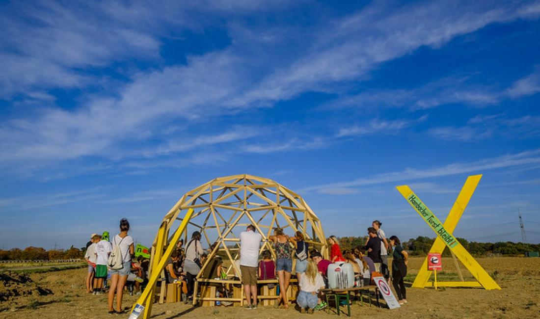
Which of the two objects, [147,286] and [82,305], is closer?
[147,286]

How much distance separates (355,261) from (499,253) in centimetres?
4102

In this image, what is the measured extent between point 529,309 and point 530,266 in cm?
1590

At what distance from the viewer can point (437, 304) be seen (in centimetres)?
891

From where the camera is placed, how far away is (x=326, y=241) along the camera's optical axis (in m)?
11.1

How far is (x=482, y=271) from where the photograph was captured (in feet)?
36.1

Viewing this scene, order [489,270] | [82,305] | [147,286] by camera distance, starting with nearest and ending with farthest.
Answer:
1. [147,286]
2. [82,305]
3. [489,270]

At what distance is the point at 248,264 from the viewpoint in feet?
27.7

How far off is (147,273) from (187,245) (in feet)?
7.25

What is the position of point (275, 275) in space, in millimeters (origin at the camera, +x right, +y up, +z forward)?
(147, -3015, 9297)

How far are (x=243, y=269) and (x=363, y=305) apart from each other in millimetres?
3262

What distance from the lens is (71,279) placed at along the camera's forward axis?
15.6 m

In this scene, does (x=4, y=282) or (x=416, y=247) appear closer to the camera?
(x=4, y=282)

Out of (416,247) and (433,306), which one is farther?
(416,247)

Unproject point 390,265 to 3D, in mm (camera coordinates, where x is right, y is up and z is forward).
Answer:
(8391, -7430, 25031)

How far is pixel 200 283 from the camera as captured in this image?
31.1 feet

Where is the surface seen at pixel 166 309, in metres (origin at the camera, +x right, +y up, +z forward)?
(-2.54, -3.66, 8.75)

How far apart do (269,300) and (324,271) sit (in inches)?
63.7

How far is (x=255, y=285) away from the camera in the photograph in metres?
8.52

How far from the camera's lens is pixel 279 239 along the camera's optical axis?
29.3ft

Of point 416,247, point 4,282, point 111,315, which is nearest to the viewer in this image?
point 111,315

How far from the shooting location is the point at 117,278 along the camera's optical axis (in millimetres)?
7539

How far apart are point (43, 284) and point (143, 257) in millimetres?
4418
